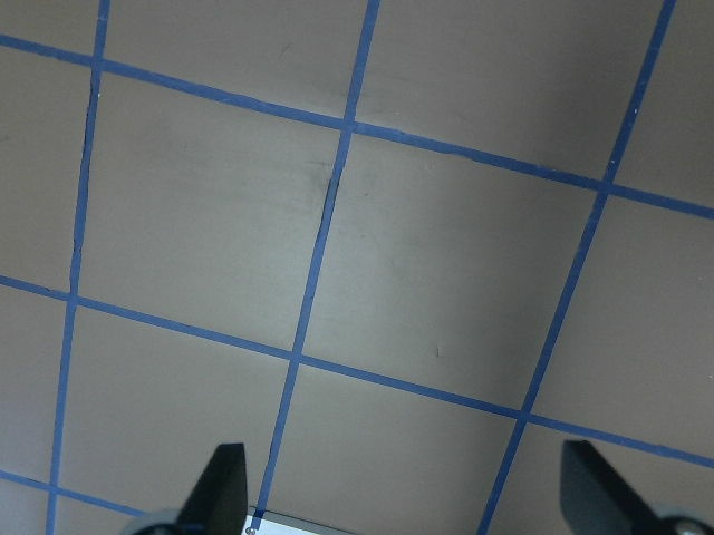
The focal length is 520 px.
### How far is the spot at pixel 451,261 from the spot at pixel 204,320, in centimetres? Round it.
26

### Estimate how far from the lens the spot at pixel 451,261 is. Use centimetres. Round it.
50

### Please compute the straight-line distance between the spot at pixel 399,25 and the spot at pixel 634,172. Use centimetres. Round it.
25

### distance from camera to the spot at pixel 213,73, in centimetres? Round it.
47

